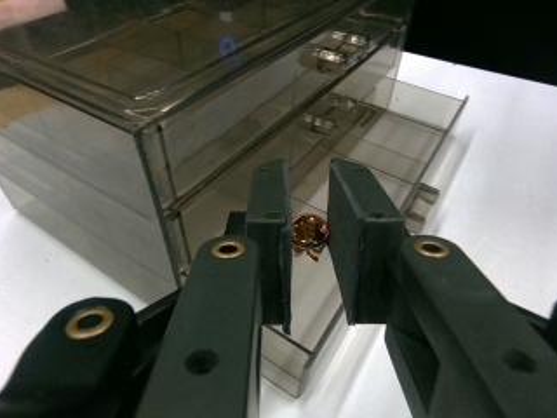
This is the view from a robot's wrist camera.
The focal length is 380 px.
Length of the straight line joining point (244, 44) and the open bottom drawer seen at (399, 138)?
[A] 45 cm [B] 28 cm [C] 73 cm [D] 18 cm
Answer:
[D] 18 cm
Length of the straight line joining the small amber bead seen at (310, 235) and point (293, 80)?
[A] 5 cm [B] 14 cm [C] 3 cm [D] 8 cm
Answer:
[D] 8 cm
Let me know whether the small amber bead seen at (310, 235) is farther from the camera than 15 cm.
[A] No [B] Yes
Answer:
[A] No
